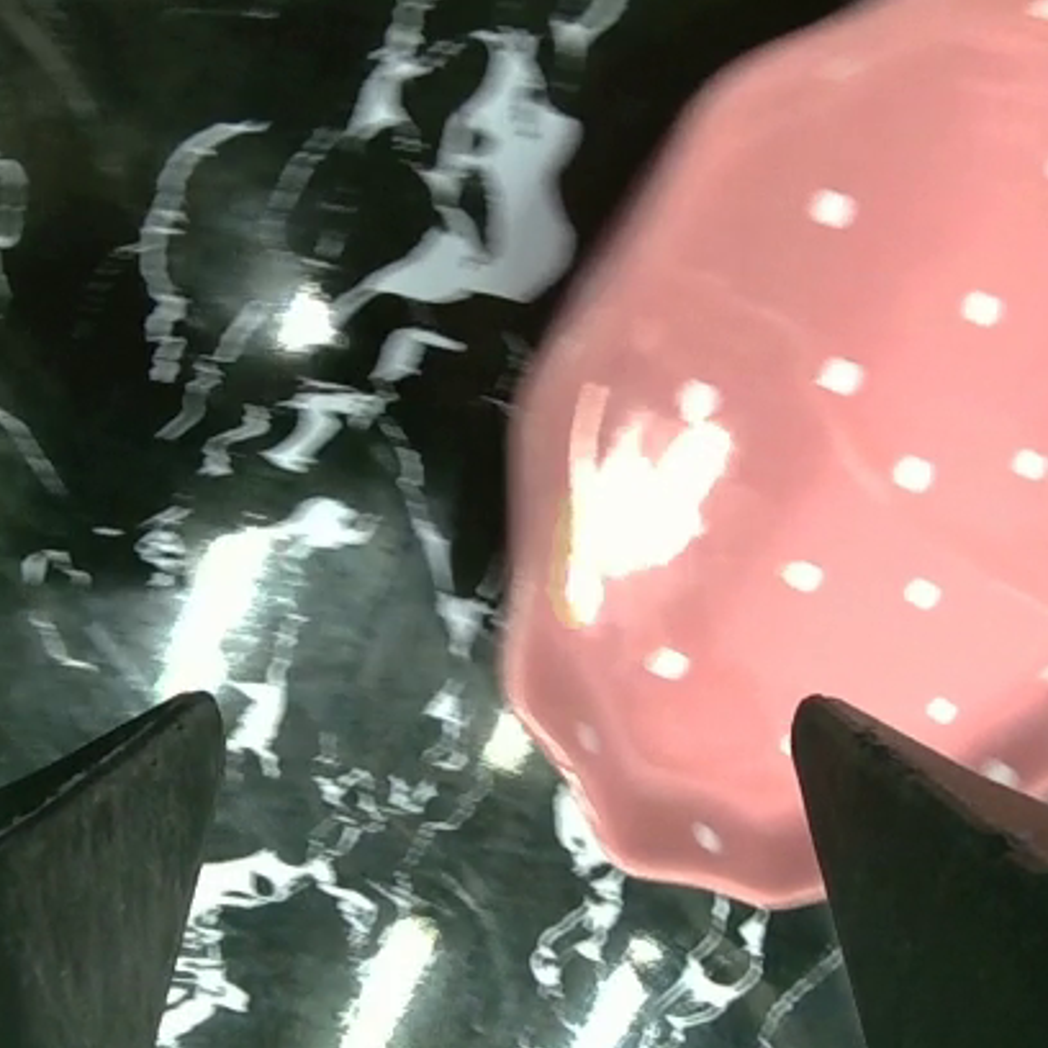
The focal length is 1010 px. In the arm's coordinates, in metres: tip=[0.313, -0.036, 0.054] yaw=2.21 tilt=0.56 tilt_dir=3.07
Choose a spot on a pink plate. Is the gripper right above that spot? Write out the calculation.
Pink plate: pixel (920, 414)
Going straight down, the gripper lands at: (424, 590)
Offset right in the image ≈ 0.101 m
Offset up in the image ≈ 0.027 m
Image right, in the arm's axes = (cos(yaw), sin(yaw)) = (cos(2.21), sin(2.21)) = (-0.597, 0.803)
Image up, in the arm's axes = (-sin(yaw), cos(yaw)) = (-0.803, -0.597)
Move = offset right · image right + offset up · image up = 0.101 · (-0.597, 0.803) + 0.027 · (-0.803, -0.597) = (-0.082, 0.065) m
New position = tip + move = (0.313, -0.036) + (-0.082, 0.065) = (0.231, 0.029) m
Distance to move = √((-0.082)² + 0.065²) = 0.105 m
Lined up (within 0.02 m)? 0.105 ≥ 0.02, so no
